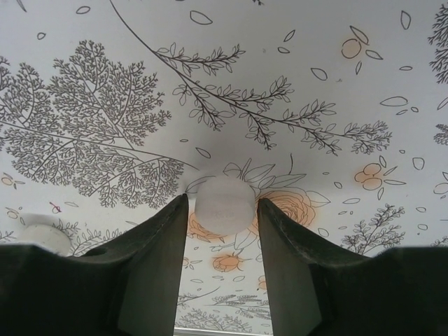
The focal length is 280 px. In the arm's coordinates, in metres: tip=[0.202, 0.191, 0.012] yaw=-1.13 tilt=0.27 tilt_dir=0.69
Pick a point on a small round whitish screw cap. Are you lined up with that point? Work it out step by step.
Small round whitish screw cap: pixel (225, 208)
Where the gripper would land: (222, 202)
Gap right in the image ≈ 0.002 m
Gap up in the image ≈ 0.004 m
Image right, in the arm's axes = (cos(yaw), sin(yaw)) = (cos(-1.13), sin(-1.13)) = (0.427, -0.904)
Image up, in the arm's axes = (-sin(yaw), cos(yaw)) = (0.904, 0.427)
Move = gap right × image right + gap up × image up = 0.002 × (0.427, -0.904) + 0.004 × (0.904, 0.427) = (0.004, 0.000) m
Target = tip + move = (0.202, 0.191) + (0.004, 0.000) = (0.206, 0.191) m
Distance to move = √(0.004² + 0.000²) = 0.004 m
Lined up (within 0.02 m)? 0.004 < 0.02, so yes
